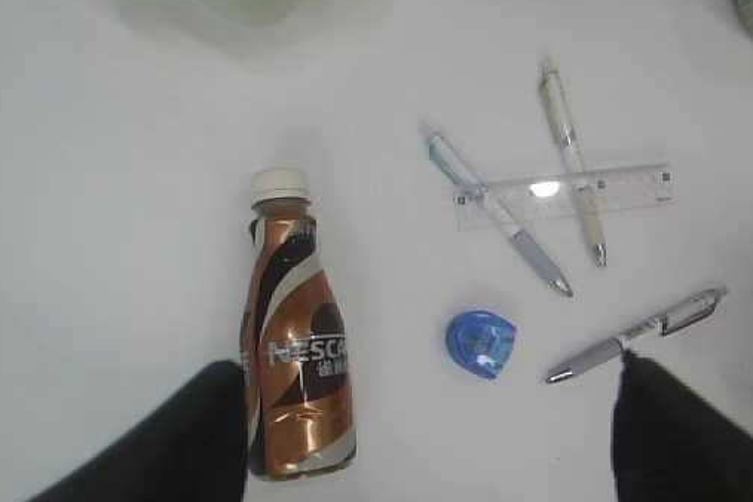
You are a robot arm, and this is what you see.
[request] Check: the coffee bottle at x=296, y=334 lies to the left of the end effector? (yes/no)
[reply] yes
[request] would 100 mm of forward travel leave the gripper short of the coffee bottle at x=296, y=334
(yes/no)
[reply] yes
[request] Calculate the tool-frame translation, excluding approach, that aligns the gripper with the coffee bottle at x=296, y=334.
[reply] 67 mm to the left, 119 mm down
